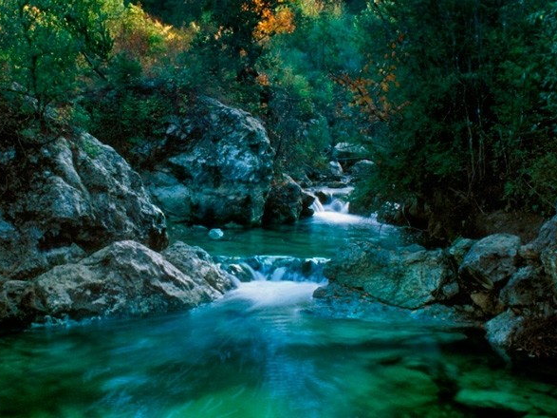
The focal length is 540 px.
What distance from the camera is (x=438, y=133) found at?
10217mm

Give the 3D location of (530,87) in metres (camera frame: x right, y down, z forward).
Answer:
(3.76, -1.81, 8.45)

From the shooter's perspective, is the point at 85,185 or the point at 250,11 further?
the point at 250,11

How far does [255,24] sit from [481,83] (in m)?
11.3

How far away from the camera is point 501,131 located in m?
9.29

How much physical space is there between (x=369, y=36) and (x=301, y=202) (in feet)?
21.5

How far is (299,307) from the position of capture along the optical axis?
8036 millimetres

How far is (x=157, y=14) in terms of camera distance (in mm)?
30322

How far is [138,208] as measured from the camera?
8.85 metres

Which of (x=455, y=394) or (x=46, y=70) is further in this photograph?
(x=46, y=70)

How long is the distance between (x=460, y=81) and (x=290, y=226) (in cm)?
716

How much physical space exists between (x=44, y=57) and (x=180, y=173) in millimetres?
8199

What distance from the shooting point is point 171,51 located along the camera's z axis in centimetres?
1986

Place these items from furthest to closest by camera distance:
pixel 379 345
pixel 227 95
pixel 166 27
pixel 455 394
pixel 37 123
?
1. pixel 166 27
2. pixel 227 95
3. pixel 37 123
4. pixel 379 345
5. pixel 455 394

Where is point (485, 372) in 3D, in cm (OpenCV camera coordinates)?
(207, 165, 565)

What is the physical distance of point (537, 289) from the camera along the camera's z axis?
6.38 meters

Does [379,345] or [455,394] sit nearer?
[455,394]

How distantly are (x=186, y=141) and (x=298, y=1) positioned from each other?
16.1 m

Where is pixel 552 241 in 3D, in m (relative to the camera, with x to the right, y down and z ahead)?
(2.97, 0.36, 6.17)

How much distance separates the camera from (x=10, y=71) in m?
7.80

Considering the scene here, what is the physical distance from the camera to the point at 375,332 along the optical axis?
6969 millimetres

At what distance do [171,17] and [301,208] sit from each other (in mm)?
16387

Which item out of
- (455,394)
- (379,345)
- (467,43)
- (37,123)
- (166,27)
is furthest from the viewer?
(166,27)
